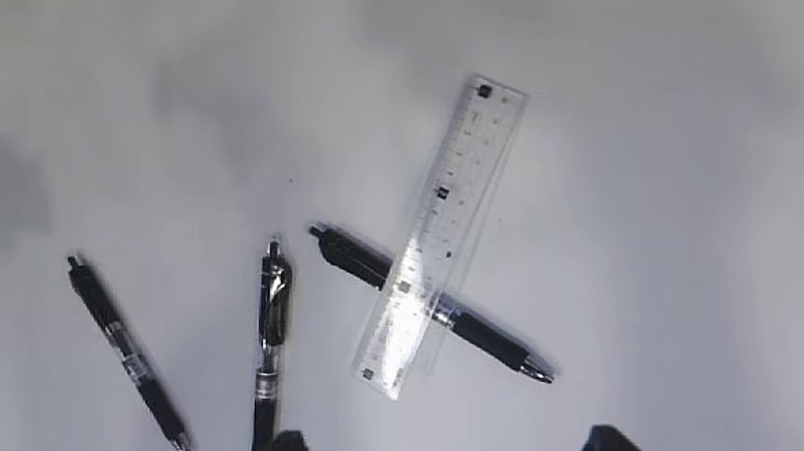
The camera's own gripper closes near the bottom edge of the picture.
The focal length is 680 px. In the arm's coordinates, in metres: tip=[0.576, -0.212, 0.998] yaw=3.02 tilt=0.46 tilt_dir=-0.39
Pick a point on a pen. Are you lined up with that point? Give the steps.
Pen: at (85, 280)
Spot straight below the gripper: (630, 237)
Offset right in the picture ≈ -0.329 m
Offset up in the picture ≈ -0.054 m
Picture right, in the arm's axes = (cos(yaw), sin(yaw)) = (cos(3.02), sin(3.02)) = (-0.993, 0.121)
Picture up, in the arm's axes = (-sin(yaw), cos(yaw)) = (-0.121, -0.993)
Move = offset right × picture right + offset up × picture up = -0.329 × (-0.993, 0.121) + (-0.054) × (-0.121, -0.993) = (0.333, 0.014) m
Goal = tip + move = (0.576, -0.212) + (0.333, 0.014) = (0.909, -0.198) m
Length of the move = √(0.333² + 0.014²) = 0.333 m
Lined up (within 0.02 m)? 0.333 ≥ 0.02, so no
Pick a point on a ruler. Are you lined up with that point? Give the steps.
Ruler: at (485, 123)
Spot straight below the gripper: (630, 237)
Offset right in the picture ≈ -0.071 m
Offset up in the picture ≈ 0.046 m
Picture right, in the arm's axes = (cos(yaw), sin(yaw)) = (cos(3.02), sin(3.02)) = (-0.993, 0.121)
Picture up, in the arm's axes = (-sin(yaw), cos(yaw)) = (-0.121, -0.993)
Move = offset right × picture right + offset up × picture up = -0.071 × (-0.993, 0.121) + 0.046 × (-0.121, -0.993) = (0.065, -0.054) m
Goal = tip + move = (0.576, -0.212) + (0.065, -0.054) = (0.641, -0.266) m
Length of the move = √(0.065² + (-0.054)²) = 0.085 m
Lined up (within 0.02 m)? 0.085 ≥ 0.02, so no
